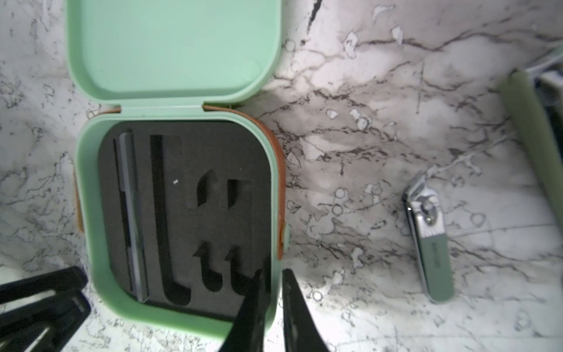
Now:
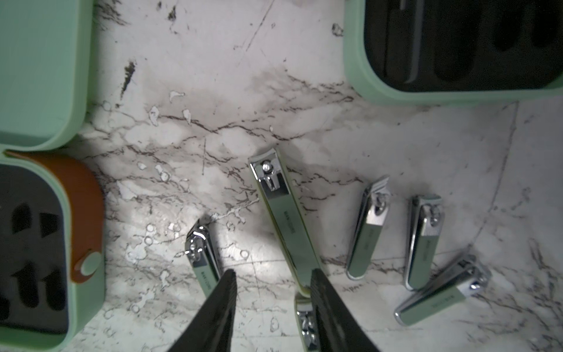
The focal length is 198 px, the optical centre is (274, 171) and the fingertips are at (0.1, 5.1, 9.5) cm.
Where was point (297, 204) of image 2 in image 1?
out of view
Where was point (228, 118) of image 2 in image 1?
[460, 25]
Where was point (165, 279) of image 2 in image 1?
[358, 258]
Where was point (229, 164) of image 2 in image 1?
[460, 92]
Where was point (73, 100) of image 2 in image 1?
[279, 30]
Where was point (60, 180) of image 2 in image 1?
[268, 135]
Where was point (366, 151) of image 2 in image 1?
out of view
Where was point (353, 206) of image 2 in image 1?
out of view
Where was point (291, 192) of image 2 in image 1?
out of view
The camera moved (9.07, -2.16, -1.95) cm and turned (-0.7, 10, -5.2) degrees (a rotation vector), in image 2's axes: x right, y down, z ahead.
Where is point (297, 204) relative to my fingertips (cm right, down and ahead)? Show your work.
In image 1: out of view, so can't triangulate
Estimated depth ~ 10.5 cm
Right of the camera ~ 1.2 cm
Down from the camera ~ 1.6 cm
Offset = (right, down, depth) - fingertips = (1.2, 1.6, 10.5) - (0.1, 5.1, 9.5) = (1.1, -3.5, 1.0) cm
Is that point where the fingertips would close? no
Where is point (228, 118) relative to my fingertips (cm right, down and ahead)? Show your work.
In image 1: (460, 25)
Lens distortion: small
Without the rotation = (460, 25) rotated by (0.7, -10, 5.2) degrees = (415, 55)
Parallax in x = 415 - 228 = 187 px
Pixels from centre = 415 - 274 = 141 px
Depth = (focal length * move right - pixels from centre * move ahead) / parallax = (198 * 9.07 - 141 * (-1.95)) / 187 = (1795.86 - (-274.95)) / 187 = 2070.81 / 187 = 11.1 cm
Right of the camera ~ -2.6 cm
Down from the camera ~ -2.8 cm
Offset = (right, down, depth) - fingertips = (-2.6, -2.8, 11.1) - (0.1, 5.1, 9.5) = (-2.7, -7.9, 1.6) cm
Is that point where the fingertips would close? no
